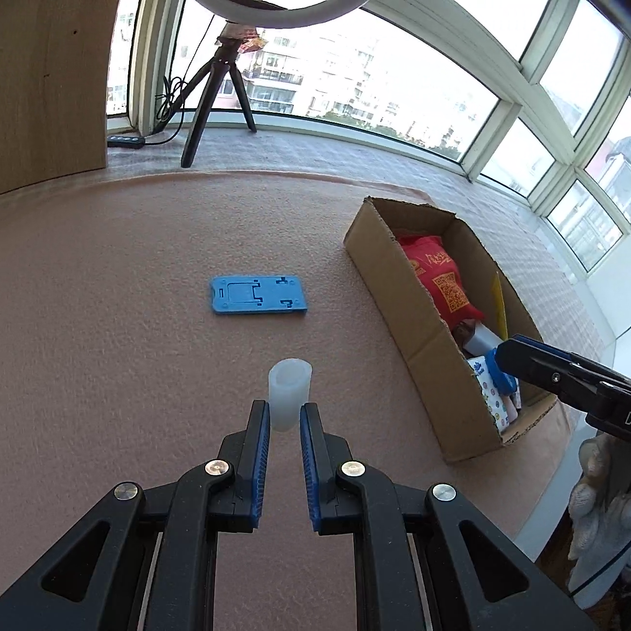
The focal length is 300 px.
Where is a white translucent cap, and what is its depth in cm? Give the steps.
Location: (289, 375)
Endpoints: (290, 358), (290, 429)
Span in pixels = 429 - 358 = 71 px
True span ~ 3.0 cm
Distance from the camera = focal length * true span / span in pixels = 300 * 3.0 / 71 = 12.7 cm
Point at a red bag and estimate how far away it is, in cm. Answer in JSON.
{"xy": [435, 268], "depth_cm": 25.5}
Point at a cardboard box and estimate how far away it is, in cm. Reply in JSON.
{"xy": [465, 428], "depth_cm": 18.9}
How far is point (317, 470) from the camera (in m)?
0.080
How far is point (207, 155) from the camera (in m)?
0.368
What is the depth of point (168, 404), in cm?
18.4
